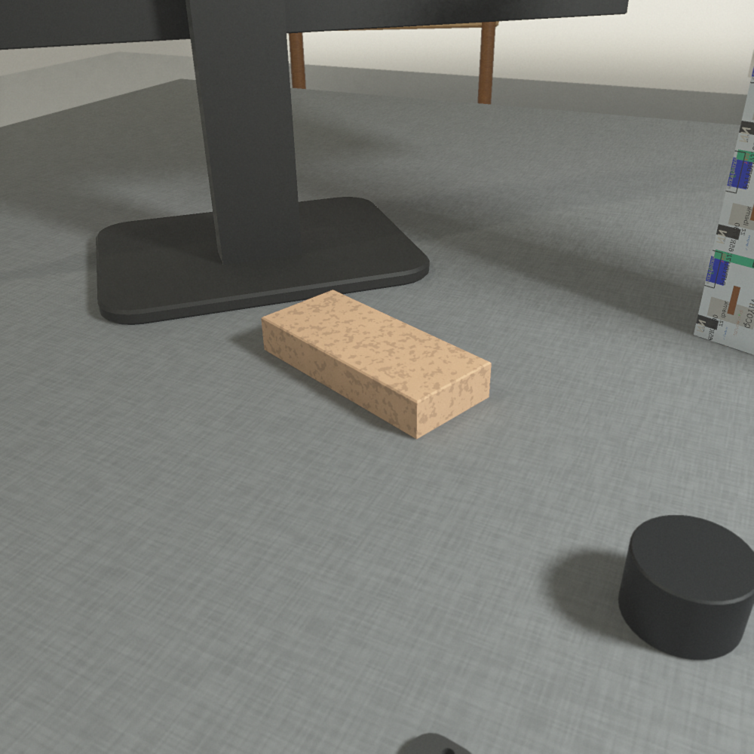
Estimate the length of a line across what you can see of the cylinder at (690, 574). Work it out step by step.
True size ≈ 4.8 cm
Opposite edges: (674, 655), (702, 519)
Apparent size = √((702 − 674)² + (655 − 519)²) = 139 px
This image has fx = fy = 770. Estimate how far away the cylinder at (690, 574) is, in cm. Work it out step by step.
Distance = focal length × true size / apparent size = 770 × 4.8 / 139 = 26.6 cm
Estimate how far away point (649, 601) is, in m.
0.250
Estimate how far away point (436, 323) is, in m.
0.464
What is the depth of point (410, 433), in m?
0.362
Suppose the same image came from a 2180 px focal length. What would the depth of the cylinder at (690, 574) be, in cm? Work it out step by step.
Distance = focal length × true size / apparent size = 2180 × 4.8 / 139 = 75.3 cm
